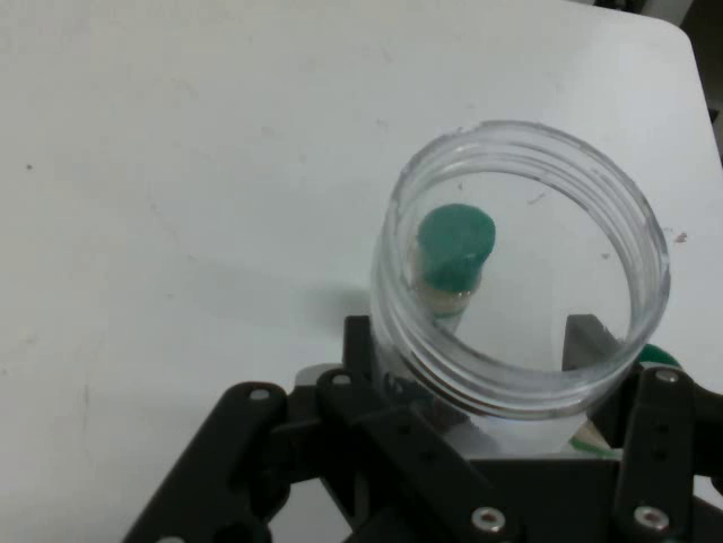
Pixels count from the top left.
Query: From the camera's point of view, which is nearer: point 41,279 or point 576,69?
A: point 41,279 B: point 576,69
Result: A: point 41,279
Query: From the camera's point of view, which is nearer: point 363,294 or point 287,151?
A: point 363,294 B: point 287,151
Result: A: point 363,294
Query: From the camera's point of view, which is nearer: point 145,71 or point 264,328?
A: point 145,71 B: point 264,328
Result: B: point 264,328
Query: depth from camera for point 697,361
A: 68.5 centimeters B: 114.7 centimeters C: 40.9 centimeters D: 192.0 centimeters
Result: C: 40.9 centimeters
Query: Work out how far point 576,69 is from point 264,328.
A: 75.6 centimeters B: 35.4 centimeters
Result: B: 35.4 centimeters
